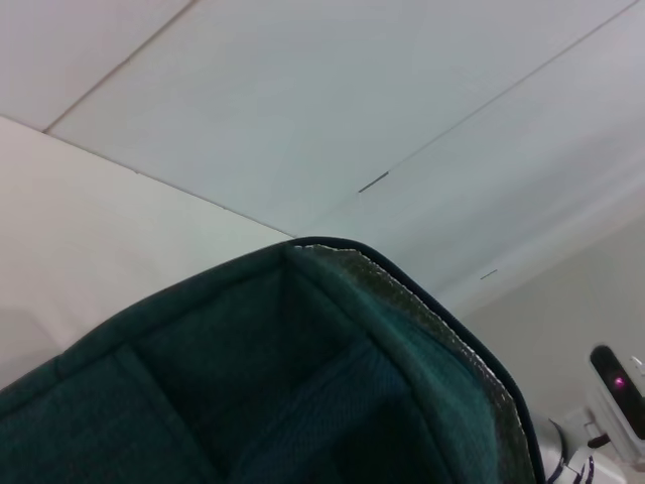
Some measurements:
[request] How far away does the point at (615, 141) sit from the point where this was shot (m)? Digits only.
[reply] 0.960
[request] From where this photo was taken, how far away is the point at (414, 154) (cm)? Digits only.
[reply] 71.5
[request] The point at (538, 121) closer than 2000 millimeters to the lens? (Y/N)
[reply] Y
